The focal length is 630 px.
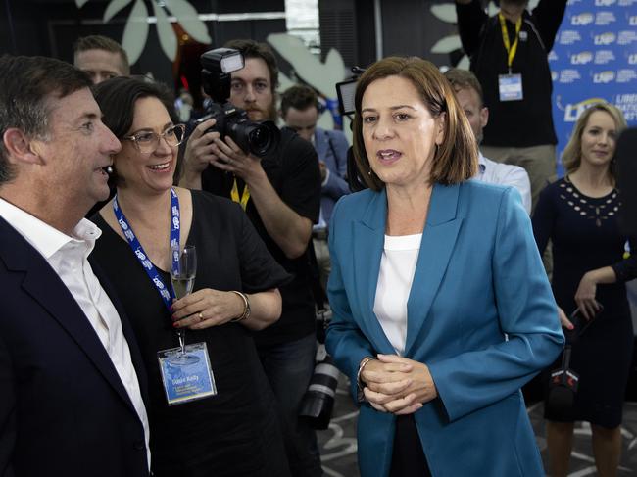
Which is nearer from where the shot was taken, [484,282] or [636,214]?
[636,214]

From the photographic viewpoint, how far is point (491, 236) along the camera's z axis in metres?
1.46

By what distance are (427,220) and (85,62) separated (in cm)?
189

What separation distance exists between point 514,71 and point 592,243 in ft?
4.68

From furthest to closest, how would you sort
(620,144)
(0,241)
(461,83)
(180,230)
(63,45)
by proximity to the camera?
(63,45) → (461,83) → (180,230) → (0,241) → (620,144)

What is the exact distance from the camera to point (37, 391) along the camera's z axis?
1.10 meters

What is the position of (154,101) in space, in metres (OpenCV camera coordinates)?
(-0.43, -0.36, 1.65)

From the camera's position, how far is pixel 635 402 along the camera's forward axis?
3.67 m

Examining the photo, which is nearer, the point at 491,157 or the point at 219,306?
the point at 219,306

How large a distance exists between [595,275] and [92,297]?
2110 mm

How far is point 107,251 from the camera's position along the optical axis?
155cm

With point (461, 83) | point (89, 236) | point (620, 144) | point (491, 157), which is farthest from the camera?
point (491, 157)

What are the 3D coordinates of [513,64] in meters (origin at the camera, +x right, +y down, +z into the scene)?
(1.15, -1.03, 3.71)

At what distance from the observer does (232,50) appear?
2.08 meters

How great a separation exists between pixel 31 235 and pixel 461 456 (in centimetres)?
107

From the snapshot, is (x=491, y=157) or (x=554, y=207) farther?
(x=491, y=157)

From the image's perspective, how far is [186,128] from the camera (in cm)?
224

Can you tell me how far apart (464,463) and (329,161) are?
332 centimetres

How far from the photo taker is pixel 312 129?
4.49 metres

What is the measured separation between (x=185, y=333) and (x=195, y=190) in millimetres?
442

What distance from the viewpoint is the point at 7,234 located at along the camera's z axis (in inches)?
45.6

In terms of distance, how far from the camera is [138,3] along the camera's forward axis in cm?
546

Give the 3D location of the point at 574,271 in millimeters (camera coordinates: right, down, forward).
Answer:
(1130, 147, 2770)
